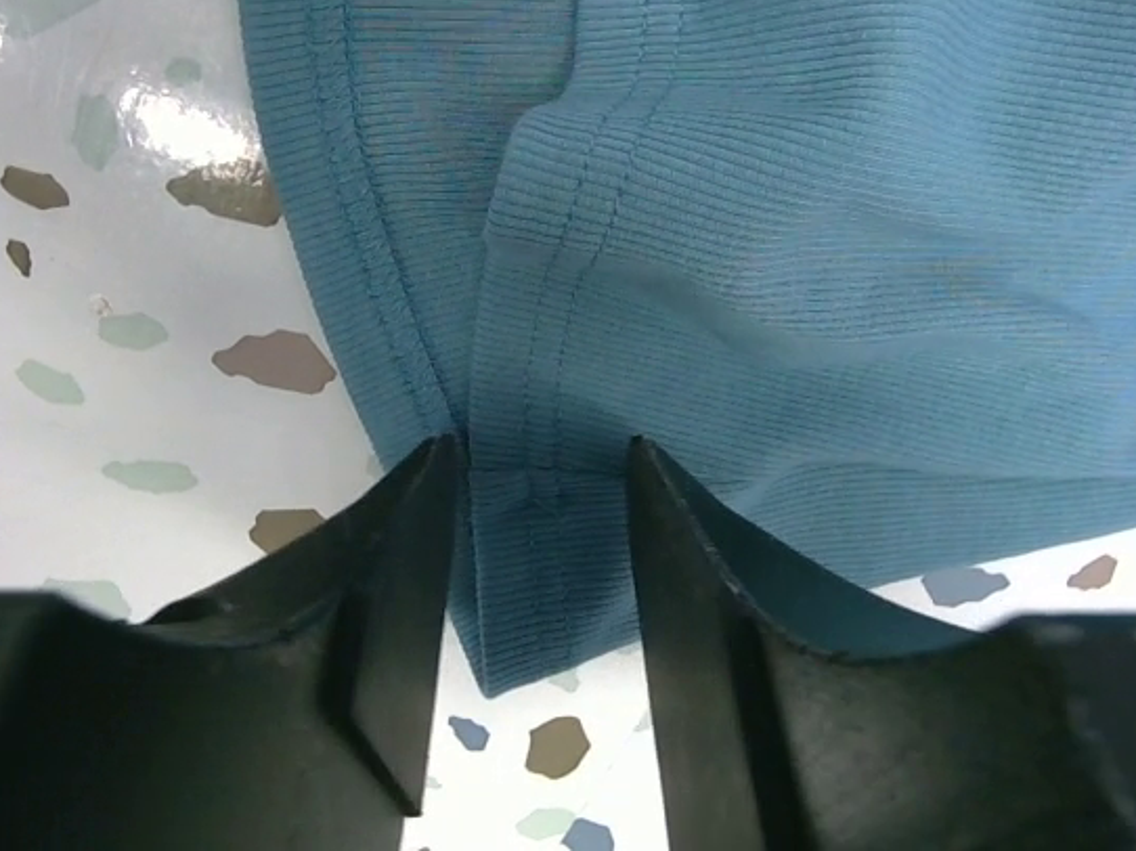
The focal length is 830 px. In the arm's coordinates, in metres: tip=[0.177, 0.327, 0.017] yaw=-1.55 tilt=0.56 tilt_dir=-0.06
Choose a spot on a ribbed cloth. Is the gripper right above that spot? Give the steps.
Ribbed cloth: at (778, 160)
Spot straight below the gripper: (538, 452)
Error right in the picture ≈ 0.036 m
Error up in the picture ≈ 0.053 m
Picture right, in the arm's axes = (cos(yaw), sin(yaw)) = (cos(-1.55), sin(-1.55)) = (0.021, -1.000)
Picture up, in the arm's axes = (-sin(yaw), cos(yaw)) = (1.000, 0.021)
Move = error right × picture right + error up × picture up = 0.036 × (0.021, -1.000) + 0.053 × (1.000, 0.021) = (0.054, -0.035) m
Target = tip + move = (0.177, 0.327) + (0.054, -0.035) = (0.231, 0.292) m
Distance to move = √(0.054² + (-0.035)²) = 0.064 m
Lined up (within 0.02 m)? 0.064 ≥ 0.02, so no
